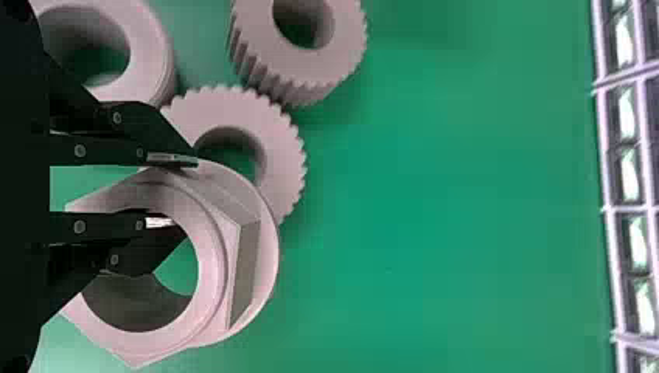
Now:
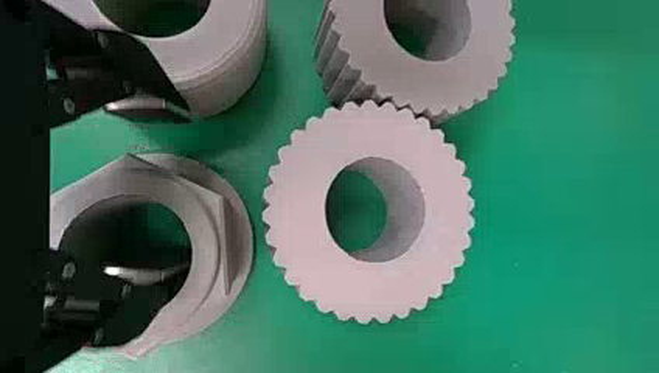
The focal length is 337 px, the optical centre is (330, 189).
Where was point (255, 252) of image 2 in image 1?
hidden
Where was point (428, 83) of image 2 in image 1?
[305, 64]
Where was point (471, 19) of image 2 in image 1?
[336, 21]
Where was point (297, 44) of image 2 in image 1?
[212, 34]
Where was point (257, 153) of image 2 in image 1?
hidden
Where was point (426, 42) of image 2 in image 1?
[312, 37]
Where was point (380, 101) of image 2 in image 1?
[272, 76]
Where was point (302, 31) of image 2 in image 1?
[216, 24]
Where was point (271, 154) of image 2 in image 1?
hidden
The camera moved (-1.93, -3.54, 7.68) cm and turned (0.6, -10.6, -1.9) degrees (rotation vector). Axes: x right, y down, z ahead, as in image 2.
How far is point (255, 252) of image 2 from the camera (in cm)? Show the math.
Match in image 1: hidden, so can't triangulate
Depth ≈ 20.2 cm
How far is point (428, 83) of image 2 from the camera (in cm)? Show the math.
Match in image 1: (305, 64)
Lens distortion: small
Without the rotation = (305, 64) rotated by (-0.6, 10.6, 1.9) degrees = (372, 68)
Shift in x = 372 - 428 = -56 px
Pixels from centre = 372 - 330 = 42 px
Depth = (focal length × move right - pixels from centre × move ahead) / shift = (337 × (-1.93) - 42 × 7.68) / (-56) = (-650.41 - 322.56) / (-56) = -972.97 / (-56) = 17.4 cm
